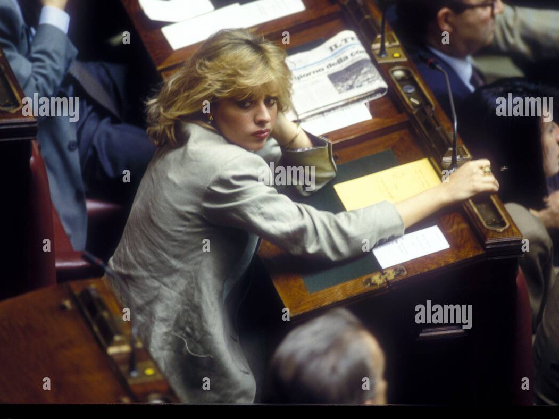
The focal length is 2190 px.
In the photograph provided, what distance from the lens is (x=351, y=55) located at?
28.0 ft

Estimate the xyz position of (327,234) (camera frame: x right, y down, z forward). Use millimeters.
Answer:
(169, 89, 7699)

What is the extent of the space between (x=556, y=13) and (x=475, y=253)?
1.44 metres

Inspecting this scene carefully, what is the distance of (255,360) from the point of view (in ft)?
26.1

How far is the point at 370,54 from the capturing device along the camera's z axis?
8544 mm

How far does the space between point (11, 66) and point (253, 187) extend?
1.09m

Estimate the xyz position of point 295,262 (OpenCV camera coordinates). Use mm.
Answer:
(58, 188, 7743)

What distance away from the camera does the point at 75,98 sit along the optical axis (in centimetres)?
827

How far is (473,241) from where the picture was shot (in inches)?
306

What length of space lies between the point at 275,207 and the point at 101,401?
97 centimetres

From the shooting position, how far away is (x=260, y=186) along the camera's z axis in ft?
25.1

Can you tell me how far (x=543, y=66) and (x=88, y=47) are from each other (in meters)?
1.80

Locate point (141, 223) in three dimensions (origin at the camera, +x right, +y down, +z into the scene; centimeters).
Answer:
(-50, 5, 792)

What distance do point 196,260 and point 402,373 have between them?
3.14ft

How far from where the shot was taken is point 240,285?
784 centimetres

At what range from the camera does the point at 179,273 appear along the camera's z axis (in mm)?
7775

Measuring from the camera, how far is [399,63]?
8504 mm

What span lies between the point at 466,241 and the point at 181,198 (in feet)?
3.36
